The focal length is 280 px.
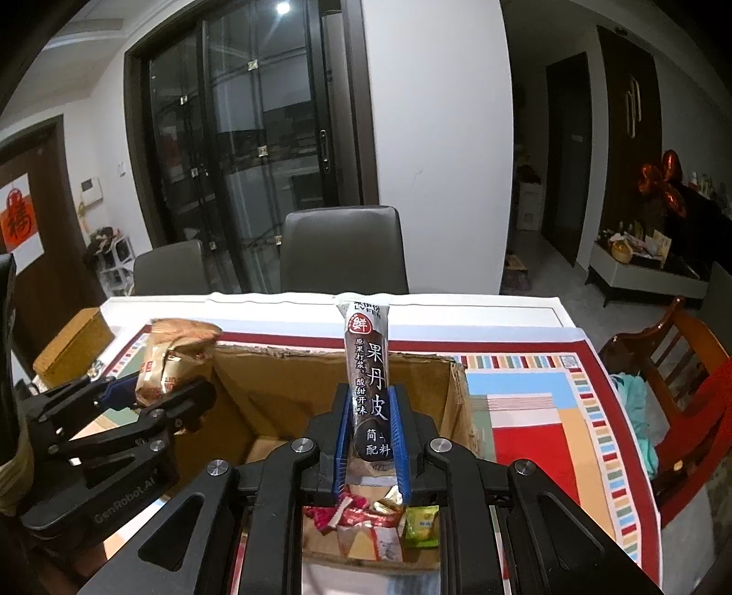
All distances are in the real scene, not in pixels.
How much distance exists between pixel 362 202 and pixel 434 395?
1.152m

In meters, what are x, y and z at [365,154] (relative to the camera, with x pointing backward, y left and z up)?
(-1.066, 0.020, 0.685)

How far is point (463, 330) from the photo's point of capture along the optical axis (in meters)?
0.461

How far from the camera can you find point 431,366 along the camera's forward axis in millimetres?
207

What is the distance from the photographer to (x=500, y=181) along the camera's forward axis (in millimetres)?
1022

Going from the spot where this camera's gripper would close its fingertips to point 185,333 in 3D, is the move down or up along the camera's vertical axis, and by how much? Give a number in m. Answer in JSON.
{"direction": "up", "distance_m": 0.026}

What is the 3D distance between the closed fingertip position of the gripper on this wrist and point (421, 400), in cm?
11.4

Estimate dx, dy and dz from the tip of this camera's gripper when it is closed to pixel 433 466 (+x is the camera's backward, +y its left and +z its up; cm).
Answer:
(5.5, -1.8, -0.8)

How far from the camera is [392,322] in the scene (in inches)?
19.38

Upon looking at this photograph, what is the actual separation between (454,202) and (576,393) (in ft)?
3.295

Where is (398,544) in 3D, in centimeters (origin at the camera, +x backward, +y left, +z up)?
(-18.3, -2.4, -19.7)

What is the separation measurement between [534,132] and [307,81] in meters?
2.875

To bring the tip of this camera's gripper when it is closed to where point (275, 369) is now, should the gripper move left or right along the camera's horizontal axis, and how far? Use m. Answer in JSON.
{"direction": "left", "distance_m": 0.083}

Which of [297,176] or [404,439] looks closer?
[404,439]

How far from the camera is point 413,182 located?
43.22 inches

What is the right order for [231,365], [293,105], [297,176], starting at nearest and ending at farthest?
1. [231,365]
2. [293,105]
3. [297,176]

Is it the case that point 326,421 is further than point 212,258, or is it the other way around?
point 212,258

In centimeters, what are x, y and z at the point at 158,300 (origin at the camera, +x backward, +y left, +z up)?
(-66.6, 62.7, 4.4)

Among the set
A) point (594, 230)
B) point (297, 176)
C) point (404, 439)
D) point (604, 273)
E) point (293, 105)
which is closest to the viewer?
point (404, 439)

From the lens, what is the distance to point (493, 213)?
1115 mm

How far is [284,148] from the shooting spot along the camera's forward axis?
46.13 inches

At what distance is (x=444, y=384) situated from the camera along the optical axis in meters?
0.216

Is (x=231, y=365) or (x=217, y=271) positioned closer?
(x=231, y=365)

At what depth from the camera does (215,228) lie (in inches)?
59.97

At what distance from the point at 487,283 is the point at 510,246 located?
1584mm

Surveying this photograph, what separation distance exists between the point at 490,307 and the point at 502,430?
274 mm

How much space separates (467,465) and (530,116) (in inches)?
151.35
